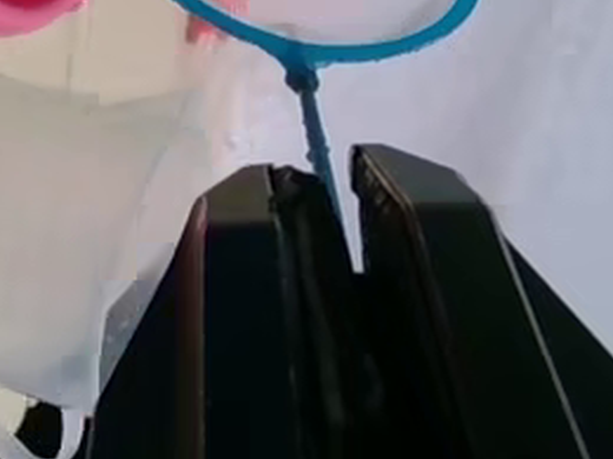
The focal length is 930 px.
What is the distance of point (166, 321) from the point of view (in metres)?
0.067

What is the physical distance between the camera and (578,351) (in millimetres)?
67

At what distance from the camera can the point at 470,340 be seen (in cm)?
6.5

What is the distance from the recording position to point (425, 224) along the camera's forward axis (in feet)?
0.237

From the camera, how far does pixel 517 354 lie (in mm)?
65

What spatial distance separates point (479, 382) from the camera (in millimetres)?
63

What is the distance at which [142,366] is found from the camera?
65 millimetres
